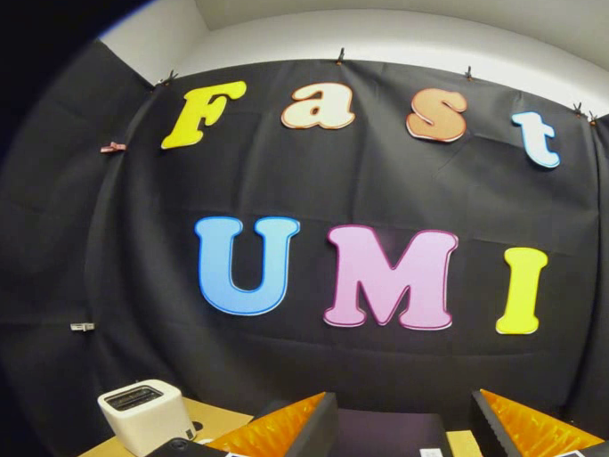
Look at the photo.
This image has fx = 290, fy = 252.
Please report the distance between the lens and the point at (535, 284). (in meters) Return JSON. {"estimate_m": 0.647}
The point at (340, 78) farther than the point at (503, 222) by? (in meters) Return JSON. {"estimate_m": 0.201}
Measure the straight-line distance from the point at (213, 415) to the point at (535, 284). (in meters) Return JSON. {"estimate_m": 1.098}
